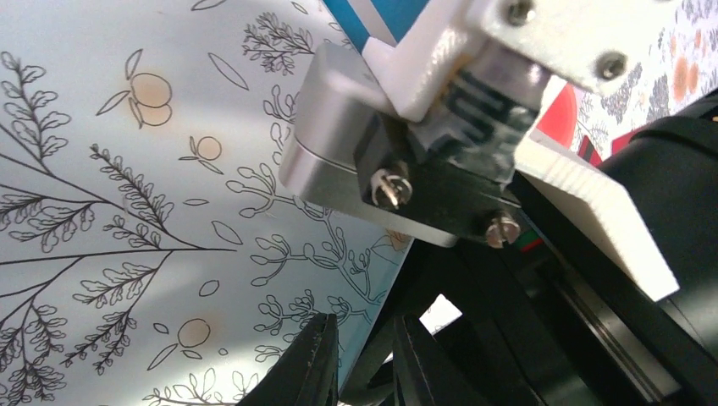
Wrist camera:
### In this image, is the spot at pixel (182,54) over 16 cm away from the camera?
No.

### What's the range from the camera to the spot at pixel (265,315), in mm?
122

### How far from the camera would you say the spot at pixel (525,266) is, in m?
0.087

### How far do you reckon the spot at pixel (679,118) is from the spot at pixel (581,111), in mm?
163

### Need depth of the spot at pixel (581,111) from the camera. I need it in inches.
9.3

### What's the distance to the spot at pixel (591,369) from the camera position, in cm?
7.1

